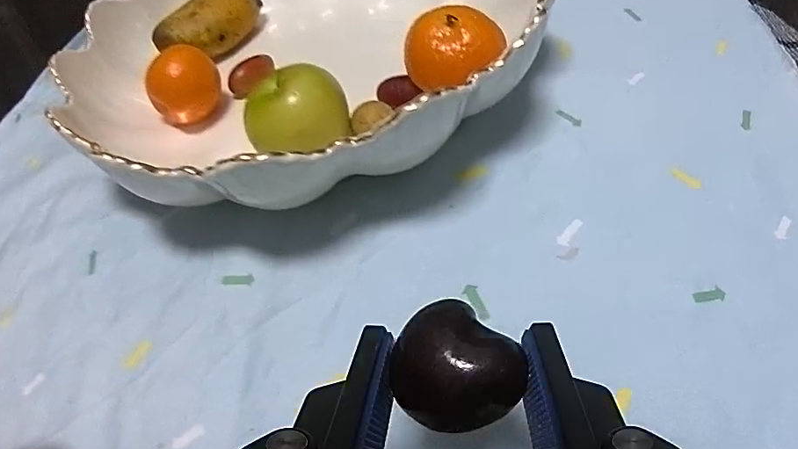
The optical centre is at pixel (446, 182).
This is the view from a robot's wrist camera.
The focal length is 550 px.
(1) Where in 3D space is the green apple, relative to the camera? Use the camera axes x right, y down, z forward and give the answer in centimetres.
Solution: (-6.6, -3.5, 21.8)
